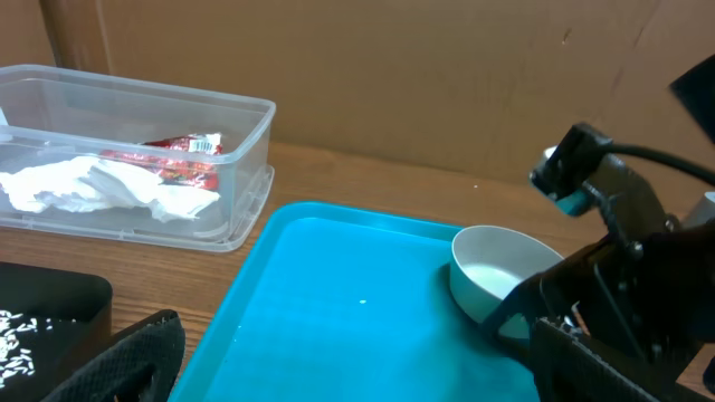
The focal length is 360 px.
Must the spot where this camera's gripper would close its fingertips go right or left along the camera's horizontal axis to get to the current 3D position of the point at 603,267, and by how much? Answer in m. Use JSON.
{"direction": "right", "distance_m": 0.125}

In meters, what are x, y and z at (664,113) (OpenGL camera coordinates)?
(0.463, 0.135, -0.544)

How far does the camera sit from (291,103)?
1.896ft

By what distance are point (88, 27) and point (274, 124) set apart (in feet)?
1.01

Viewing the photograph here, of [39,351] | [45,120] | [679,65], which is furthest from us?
[679,65]

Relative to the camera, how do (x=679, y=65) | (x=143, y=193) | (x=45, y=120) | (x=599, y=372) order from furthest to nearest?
(x=679, y=65) → (x=45, y=120) → (x=143, y=193) → (x=599, y=372)

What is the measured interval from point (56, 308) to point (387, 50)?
0.48 meters

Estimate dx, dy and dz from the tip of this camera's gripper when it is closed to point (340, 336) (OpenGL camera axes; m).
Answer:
(-0.014, -0.074, -0.196)

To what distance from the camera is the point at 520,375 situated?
0.935ft

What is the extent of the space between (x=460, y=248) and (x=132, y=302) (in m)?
0.30

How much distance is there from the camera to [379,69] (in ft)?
1.78

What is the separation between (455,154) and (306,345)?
0.42m

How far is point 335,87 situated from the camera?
1.837 feet

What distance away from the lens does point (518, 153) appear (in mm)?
590

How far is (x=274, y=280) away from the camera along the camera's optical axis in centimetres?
33.4

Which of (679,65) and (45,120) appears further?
(679,65)

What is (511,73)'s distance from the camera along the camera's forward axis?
20.85 inches

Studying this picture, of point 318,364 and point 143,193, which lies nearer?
point 318,364

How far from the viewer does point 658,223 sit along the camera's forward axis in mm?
210

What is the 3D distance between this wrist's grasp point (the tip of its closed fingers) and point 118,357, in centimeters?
5.3

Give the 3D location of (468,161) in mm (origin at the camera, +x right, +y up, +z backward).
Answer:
(182, 68, -603)

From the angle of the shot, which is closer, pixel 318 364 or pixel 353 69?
pixel 318 364

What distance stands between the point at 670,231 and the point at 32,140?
0.46 m

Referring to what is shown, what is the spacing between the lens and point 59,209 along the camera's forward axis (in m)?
0.34

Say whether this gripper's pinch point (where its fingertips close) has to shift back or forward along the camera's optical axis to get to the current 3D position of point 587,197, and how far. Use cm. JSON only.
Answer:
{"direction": "forward", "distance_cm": 11.1}

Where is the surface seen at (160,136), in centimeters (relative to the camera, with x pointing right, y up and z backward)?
(-25.3, 8.3, -45.8)

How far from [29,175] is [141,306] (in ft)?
0.54
